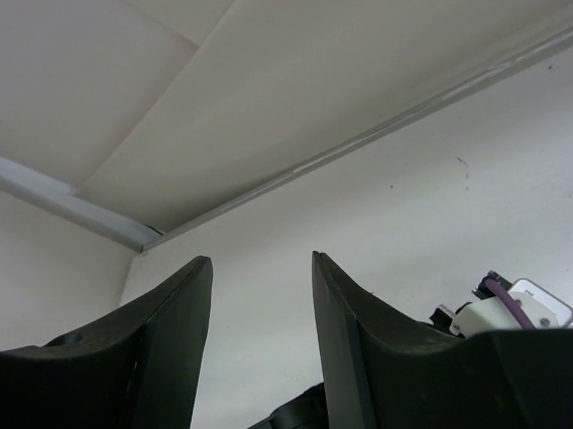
**Question:** Need the closer of the spot at column 514, row 215 and the spot at column 539, row 300 to the camera.
**Answer:** the spot at column 539, row 300

**Question:** Tell me the distance from the viewpoint to the spot at column 172, row 170. Report lengths in m.
**Answer:** ~0.859 m

**Question:** Is the spot at column 416, row 186 in front of the spot at column 314, row 211, as seen from the camera?
**Answer:** yes

**Question:** Work out how far the spot at column 361, row 228 is from the camera's viewpoint. Report lengths in m.
**Answer:** ~0.624 m

